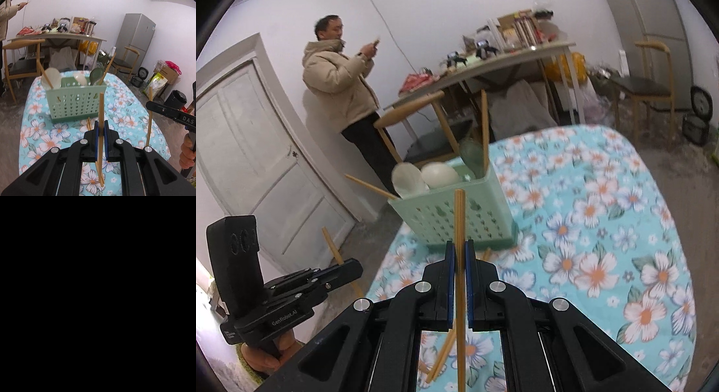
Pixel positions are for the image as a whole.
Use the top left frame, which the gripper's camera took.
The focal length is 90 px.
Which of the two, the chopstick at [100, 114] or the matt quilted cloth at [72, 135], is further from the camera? matt quilted cloth
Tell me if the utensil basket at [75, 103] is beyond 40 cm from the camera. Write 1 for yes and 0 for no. 0
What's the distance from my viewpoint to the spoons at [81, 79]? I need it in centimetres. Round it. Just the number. 26
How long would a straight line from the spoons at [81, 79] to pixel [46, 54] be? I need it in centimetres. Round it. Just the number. 142
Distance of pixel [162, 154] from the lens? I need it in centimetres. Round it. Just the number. 27
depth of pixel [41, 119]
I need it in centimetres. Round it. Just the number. 28
